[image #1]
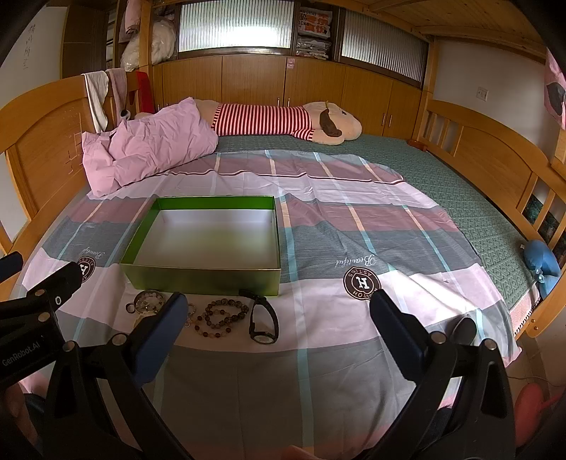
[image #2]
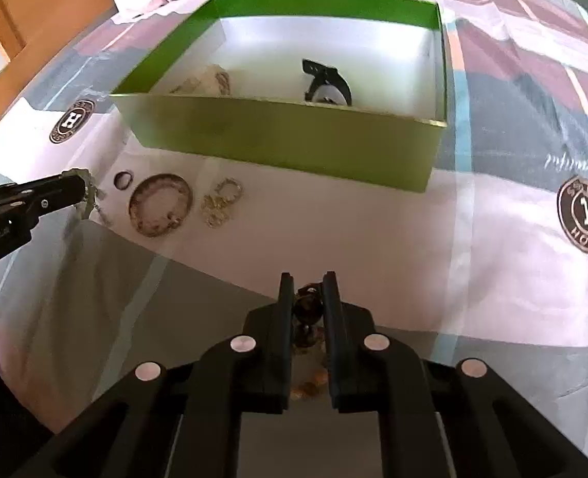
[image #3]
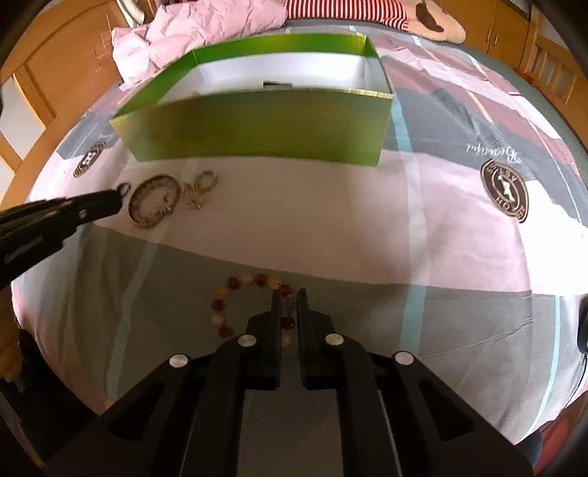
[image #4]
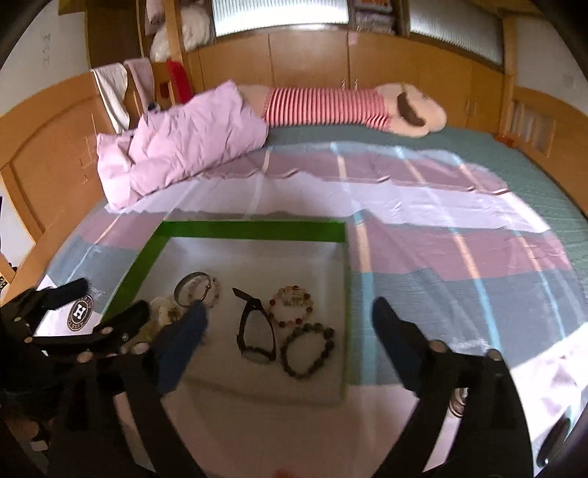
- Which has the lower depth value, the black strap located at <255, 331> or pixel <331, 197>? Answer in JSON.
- {"estimate": "black strap located at <255, 331>"}
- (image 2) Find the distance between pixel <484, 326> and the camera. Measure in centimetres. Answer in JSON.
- {"estimate_cm": 17.4}
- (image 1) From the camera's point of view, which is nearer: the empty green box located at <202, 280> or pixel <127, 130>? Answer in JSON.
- {"estimate": "empty green box located at <202, 280>"}
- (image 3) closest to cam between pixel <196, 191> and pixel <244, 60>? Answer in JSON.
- {"estimate": "pixel <196, 191>"}
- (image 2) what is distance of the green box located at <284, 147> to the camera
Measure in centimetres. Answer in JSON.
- {"estimate_cm": 22.6}
